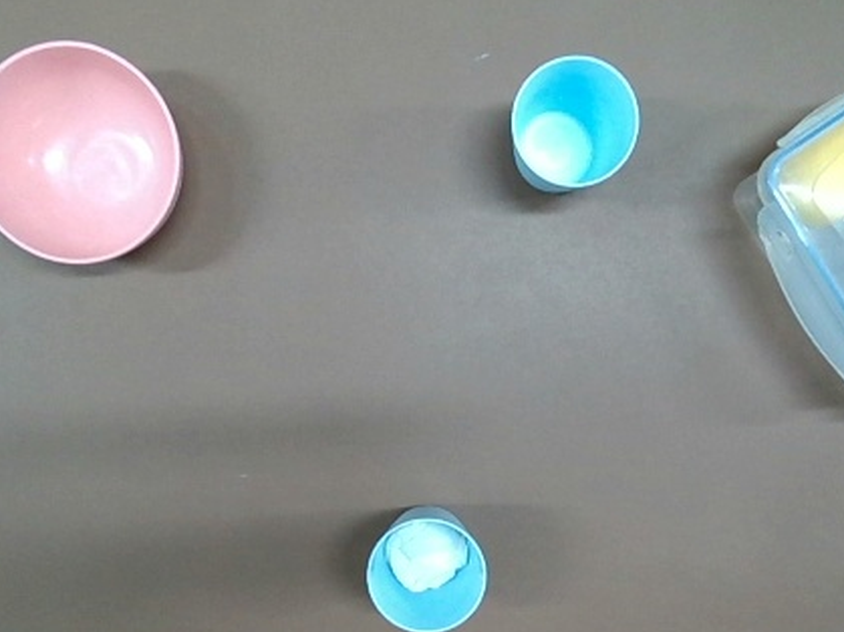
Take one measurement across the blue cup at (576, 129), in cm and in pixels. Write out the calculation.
Physical span ≈ 8.5 cm
Edge pixels: (576, 57), (576, 188)
Span in the image = 188 − 57 = 131 px
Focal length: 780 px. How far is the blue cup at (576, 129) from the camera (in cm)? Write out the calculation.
Distance = focal length × physical span / span in the image = 780 × 8.5 / 131 = 50.6 cm
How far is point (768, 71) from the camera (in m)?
0.53
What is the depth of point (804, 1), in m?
0.53
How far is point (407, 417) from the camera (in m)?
0.56
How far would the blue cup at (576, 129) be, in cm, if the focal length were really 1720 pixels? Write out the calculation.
Distance = focal length × physical span / span in the image = 1720 × 8.5 / 131 = 111.6 cm
